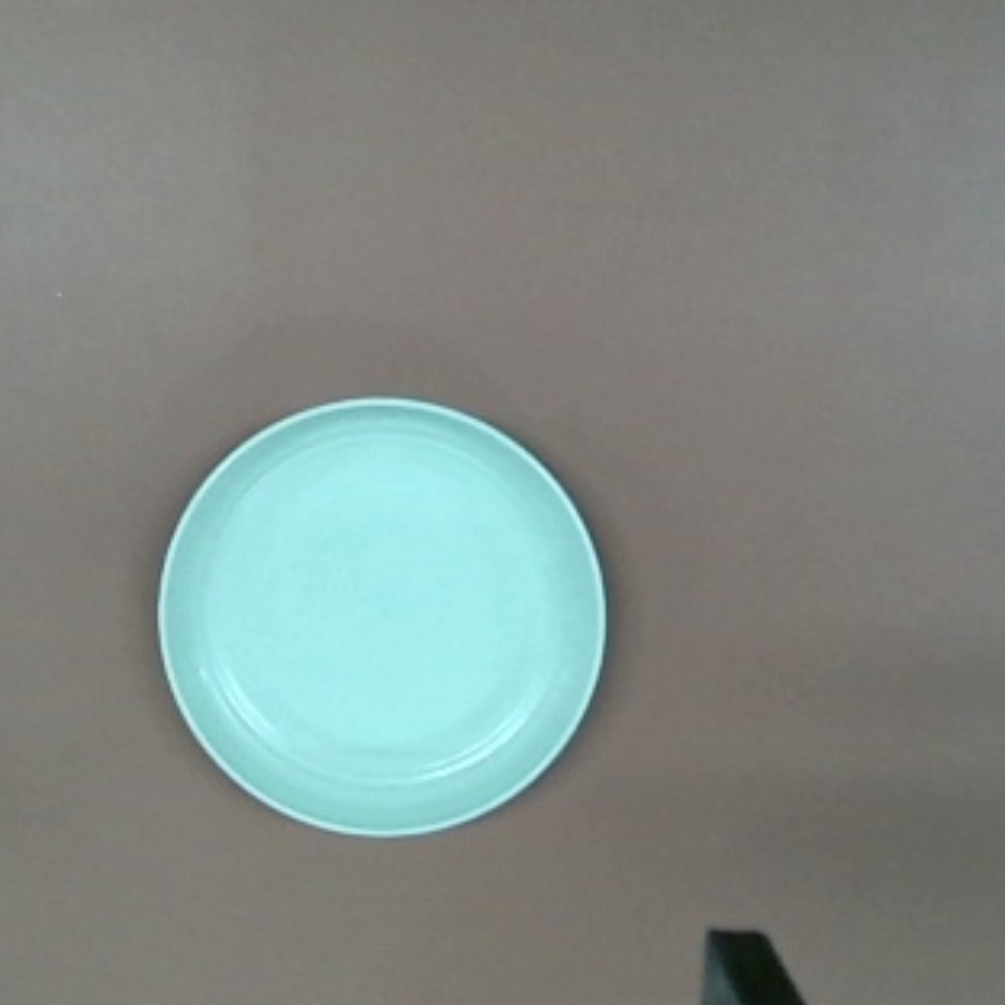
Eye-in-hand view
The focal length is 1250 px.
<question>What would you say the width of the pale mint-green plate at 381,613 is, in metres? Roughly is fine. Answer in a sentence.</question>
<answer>The pale mint-green plate at 381,613 is approximately 0.20 metres in width.</answer>
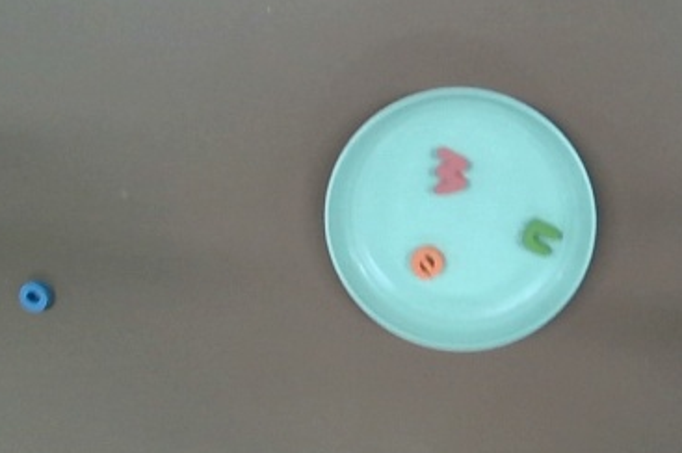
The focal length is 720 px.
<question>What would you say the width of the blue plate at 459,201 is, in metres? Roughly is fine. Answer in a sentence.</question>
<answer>The blue plate at 459,201 is approximately 0.20 metres in width.</answer>
